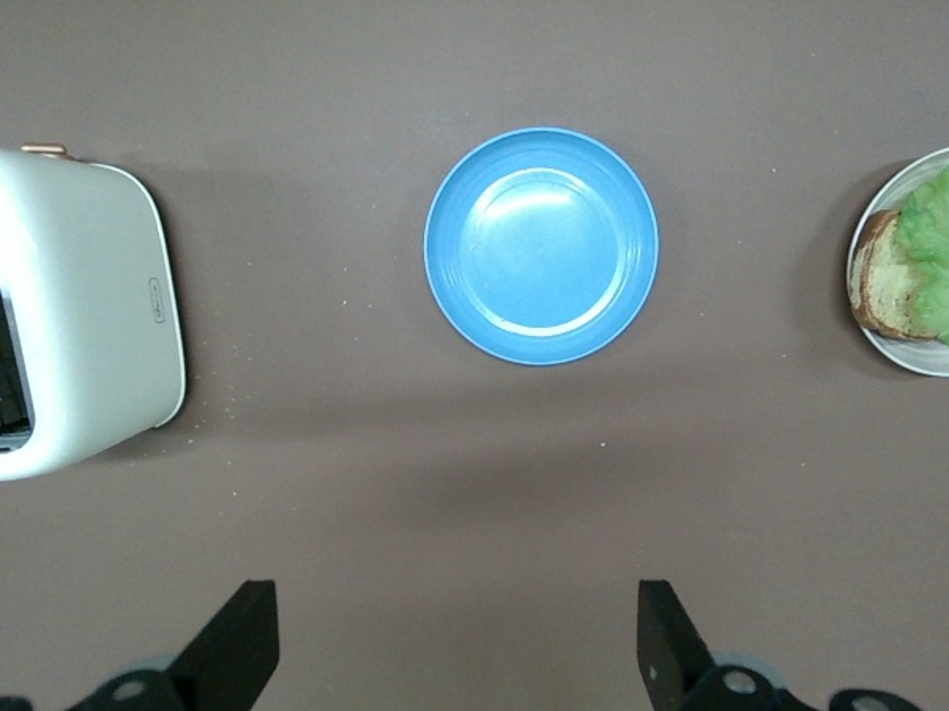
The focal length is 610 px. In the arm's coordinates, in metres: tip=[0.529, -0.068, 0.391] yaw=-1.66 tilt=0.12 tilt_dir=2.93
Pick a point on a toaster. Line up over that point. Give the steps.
Toaster: at (85, 330)
Going straight down, the gripper lands at: (492, 342)
Error right in the image ≈ -0.276 m
Error up in the image ≈ 0.035 m
Image right, in the arm's axes = (cos(yaw), sin(yaw)) = (cos(-1.66), sin(-1.66)) = (-0.089, -0.996)
Image up, in the arm's axes = (-sin(yaw), cos(yaw)) = (0.996, -0.089)
Move = error right × image right + error up × image up = -0.276 × (-0.089, -0.996) + 0.035 × (0.996, -0.089) = (0.059, 0.272) m
Target = tip + move = (0.529, -0.068) + (0.059, 0.272) = (0.588, 0.204) m
Length of the move = √(0.059² + 0.272²) = 0.278 m
Lined up to begin with (within 0.02 m)? 0.278 ≥ 0.02, so no
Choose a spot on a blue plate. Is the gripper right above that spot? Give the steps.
Blue plate: at (541, 240)
Going straight down, the gripper lands at: (492, 342)
Error right in the image ≈ 0.043 m
Error up in the image ≈ 0.087 m
Image right, in the arm's axes = (cos(yaw), sin(yaw)) = (cos(-1.66), sin(-1.66)) = (-0.089, -0.996)
Image up, in the arm's axes = (-sin(yaw), cos(yaw)) = (0.996, -0.089)
Move = error right × image right + error up × image up = 0.043 × (-0.089, -0.996) + 0.087 × (0.996, -0.089) = (0.083, -0.051) m
Target = tip + move = (0.529, -0.068) + (0.083, -0.051) = (0.612, -0.119) m
Length of the move = √(0.083² + (-0.051)²) = 0.097 m
Lined up (within 0.02 m)? 0.097 ≥ 0.02, so no
